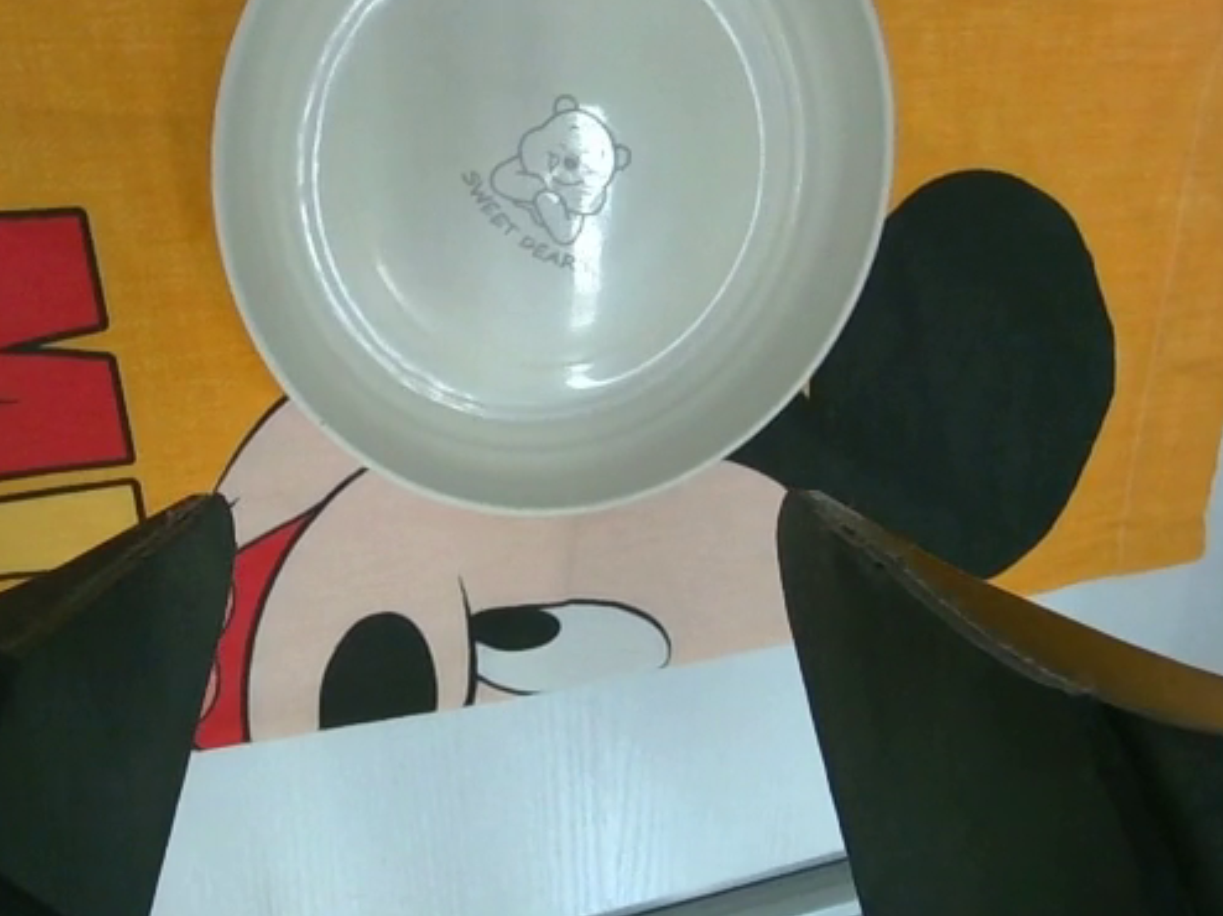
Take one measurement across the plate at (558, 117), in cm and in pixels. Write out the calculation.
Actual size ≈ 19.7 cm
Edge pixels: (214, 155), (892, 155)
Size in pixels = 892 − 214 = 678 px
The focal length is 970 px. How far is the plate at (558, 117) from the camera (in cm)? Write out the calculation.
Distance from the camera = focal length × actual size / size in pixels = 970 × 19.7 / 678 = 28.2 cm
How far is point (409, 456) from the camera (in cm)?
28.6
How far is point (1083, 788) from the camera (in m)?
0.070
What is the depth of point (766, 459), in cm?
34.2
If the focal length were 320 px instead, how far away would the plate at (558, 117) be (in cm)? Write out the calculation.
Distance from the camera = focal length × actual size / size in pixels = 320 × 19.7 / 678 = 9.3 cm
